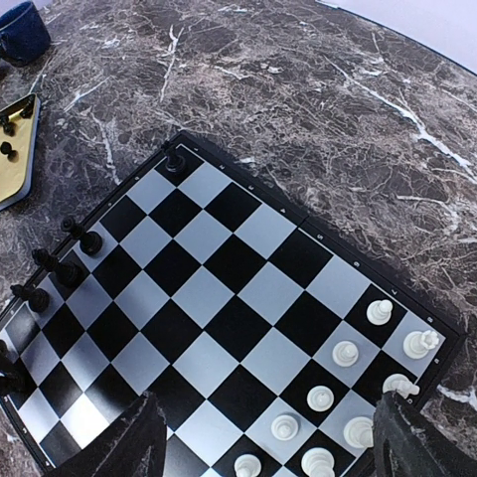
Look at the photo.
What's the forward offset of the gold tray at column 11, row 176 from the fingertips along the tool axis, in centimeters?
Approximately 24.6 cm

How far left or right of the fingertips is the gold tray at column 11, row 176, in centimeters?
Left by 29.5 cm

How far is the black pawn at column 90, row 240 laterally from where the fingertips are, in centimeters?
Left by 13.7 cm

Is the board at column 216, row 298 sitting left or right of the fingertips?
Left

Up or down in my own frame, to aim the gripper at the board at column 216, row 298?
Down

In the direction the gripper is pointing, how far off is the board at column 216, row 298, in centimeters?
Approximately 12.1 cm

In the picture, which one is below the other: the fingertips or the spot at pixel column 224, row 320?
The fingertips

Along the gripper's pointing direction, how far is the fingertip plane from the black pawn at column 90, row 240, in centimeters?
Approximately 15.2 cm

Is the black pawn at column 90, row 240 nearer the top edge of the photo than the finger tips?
Yes

